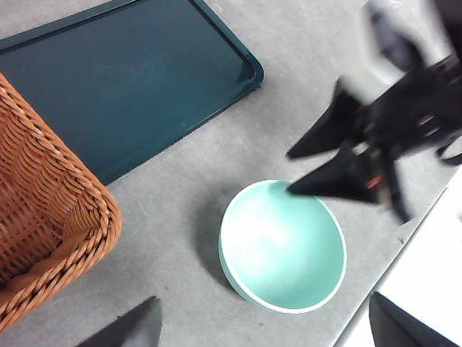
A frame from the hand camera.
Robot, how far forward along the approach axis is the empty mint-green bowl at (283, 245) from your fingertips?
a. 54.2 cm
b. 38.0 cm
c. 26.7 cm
c
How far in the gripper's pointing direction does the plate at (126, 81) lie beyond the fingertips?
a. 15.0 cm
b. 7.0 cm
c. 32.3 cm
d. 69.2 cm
c
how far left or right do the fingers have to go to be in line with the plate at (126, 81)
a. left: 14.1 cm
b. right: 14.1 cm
a
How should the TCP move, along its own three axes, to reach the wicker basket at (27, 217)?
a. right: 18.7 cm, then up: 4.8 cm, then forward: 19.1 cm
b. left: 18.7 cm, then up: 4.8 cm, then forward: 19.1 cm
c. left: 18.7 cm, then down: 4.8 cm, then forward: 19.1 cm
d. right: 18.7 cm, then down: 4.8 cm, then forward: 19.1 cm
c
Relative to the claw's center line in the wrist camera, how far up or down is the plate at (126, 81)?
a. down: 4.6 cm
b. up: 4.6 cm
b
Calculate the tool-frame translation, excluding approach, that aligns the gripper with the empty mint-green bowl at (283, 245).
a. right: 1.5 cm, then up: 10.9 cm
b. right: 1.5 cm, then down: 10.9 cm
b
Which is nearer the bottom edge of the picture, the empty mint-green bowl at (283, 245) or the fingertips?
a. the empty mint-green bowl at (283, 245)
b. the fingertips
b
